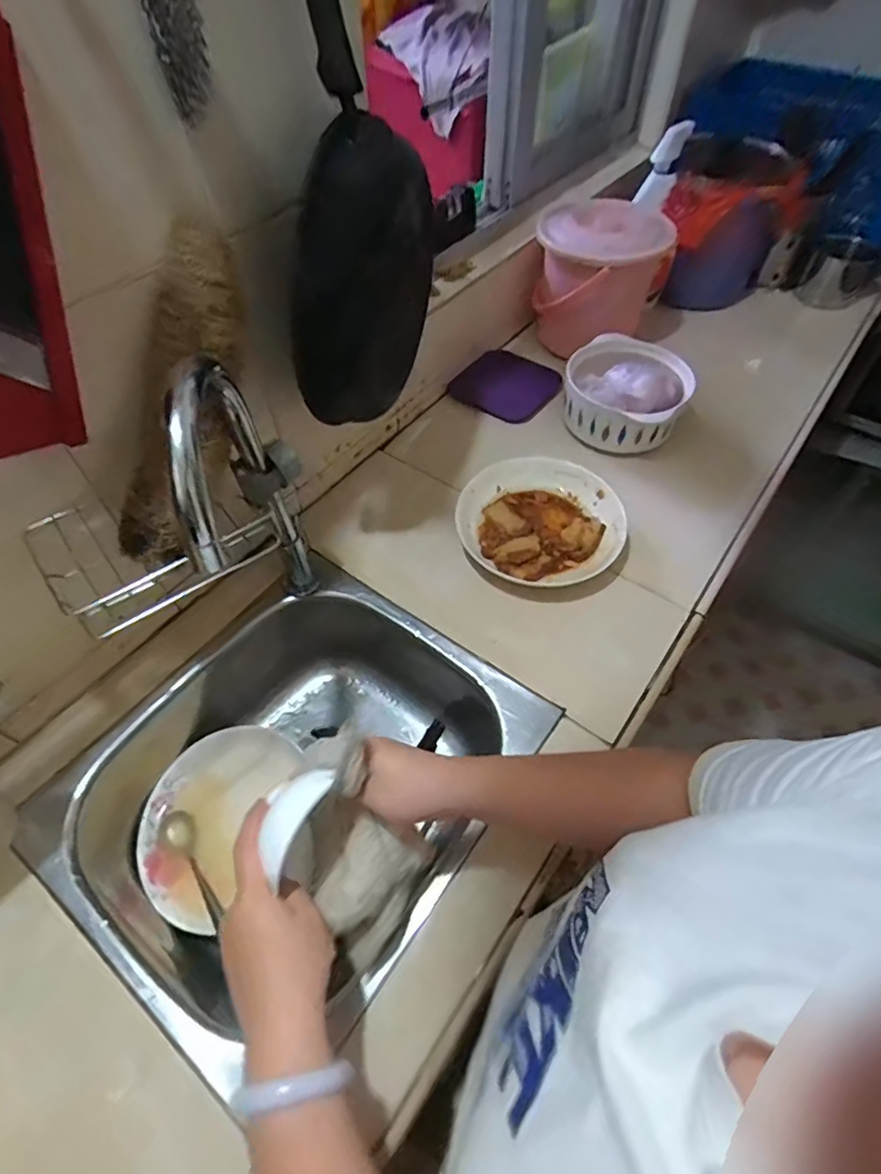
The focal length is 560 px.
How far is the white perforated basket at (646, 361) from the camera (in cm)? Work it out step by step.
Edge pixels: (563, 388), (696, 388)
Actual span ≈ 19.3 cm
Apparent span = 696 - 563 = 133 px
Distance = focal length × actual span / apparent span = 560 × 19.3 / 133 = 81.3 cm
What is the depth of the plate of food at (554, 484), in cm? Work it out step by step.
Edge pixels: (453, 520), (627, 520)
Actual span ≈ 22.3 cm
Apparent span = 627 - 453 = 174 px
Distance = focal length × actual span / apparent span = 560 × 22.3 / 174 = 71.8 cm
